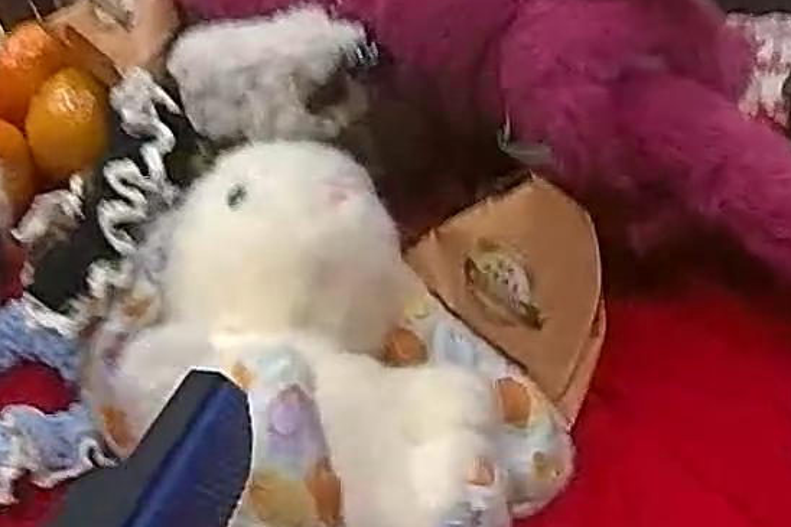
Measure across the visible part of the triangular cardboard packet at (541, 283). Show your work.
True size ≈ 3.3 cm
Endpoints: (485, 340), (595, 230)
Size in pixels = sqrt((595 - 485)^2 + (340 - 230)^2) = 156 px
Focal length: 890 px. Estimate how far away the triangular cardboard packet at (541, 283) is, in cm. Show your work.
Distance from the camera = focal length * true size / size in pixels = 890 * 3.3 / 156 = 18.8 cm
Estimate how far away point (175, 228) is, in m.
0.17
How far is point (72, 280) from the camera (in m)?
0.17
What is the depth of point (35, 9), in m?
0.30
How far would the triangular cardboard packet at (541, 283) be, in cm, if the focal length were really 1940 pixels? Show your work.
Distance from the camera = focal length * true size / size in pixels = 1940 * 3.3 / 156 = 41.0 cm
